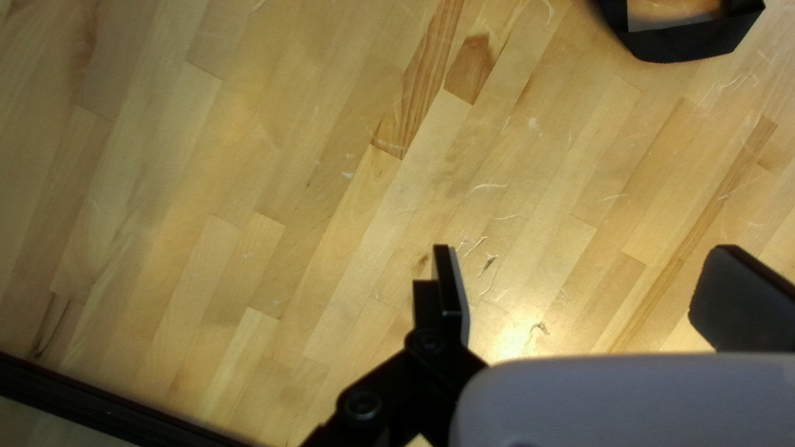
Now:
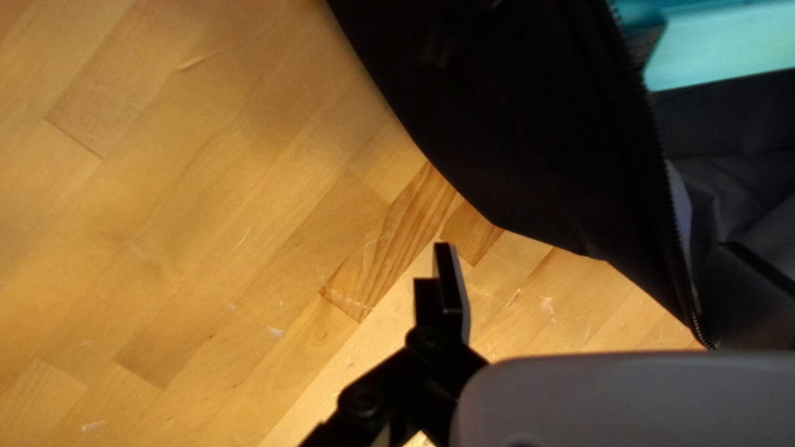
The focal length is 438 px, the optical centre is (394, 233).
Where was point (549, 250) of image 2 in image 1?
[526, 81]
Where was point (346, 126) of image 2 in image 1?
[364, 23]
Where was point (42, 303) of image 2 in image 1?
[206, 178]
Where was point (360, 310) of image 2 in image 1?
[399, 151]
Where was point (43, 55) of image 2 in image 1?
[177, 21]
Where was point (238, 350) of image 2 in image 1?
[327, 191]
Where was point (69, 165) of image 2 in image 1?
[204, 87]
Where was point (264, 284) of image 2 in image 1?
[334, 143]
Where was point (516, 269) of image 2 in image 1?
[504, 101]
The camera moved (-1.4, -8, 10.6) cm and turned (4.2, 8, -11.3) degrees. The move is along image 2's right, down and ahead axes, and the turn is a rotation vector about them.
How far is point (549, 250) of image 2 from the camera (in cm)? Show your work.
Match in image 1: (526, 81)
Lens distortion: small
Corrected for the turn = (526, 81) rotated by (-4.2, -8, 11.3) degrees = (482, 142)
Disparity in y = 142 - 250 = -108 px
Pixels from centre = 142 - 233 = -91 px
Depth = (focal length * move down - pixels from centre * move ahead) / disparity = (438 * (-8) - (-91) * 10.6) / (-108) = (-3504 - (-964.6)) / (-108) = -2539.4 / (-108) = 23.5 cm
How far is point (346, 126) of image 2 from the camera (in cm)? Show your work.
Match in image 1: (364, 23)
Lens distortion: small
Corrected for the turn = (364, 23) rotated by (-4.2, -8, 11.3) degrees = (342, 51)
Disparity in y = 51 - 126 = -75 px
Pixels from centre = 51 - 233 = -182 px
Depth = (focal length * move down - pixels from centre * move ahead) / disparity = (438 * (-8) - (-182) * 10.6) / (-75) = (-3504 - (-1929.2)) / (-75) = -1574.8 / (-75) = 21.0 cm
